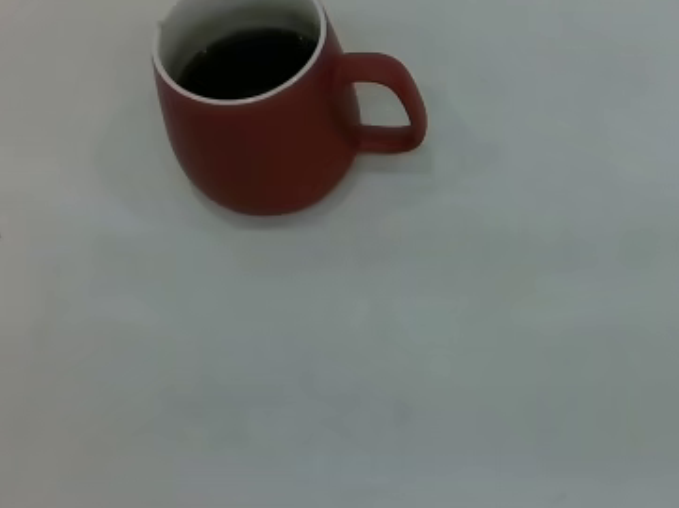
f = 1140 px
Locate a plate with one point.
I can't see the plate here.

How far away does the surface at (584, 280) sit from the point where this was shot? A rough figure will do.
54 cm

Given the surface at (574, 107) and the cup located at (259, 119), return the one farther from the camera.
the surface at (574, 107)

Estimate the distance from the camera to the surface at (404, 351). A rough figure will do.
53 cm

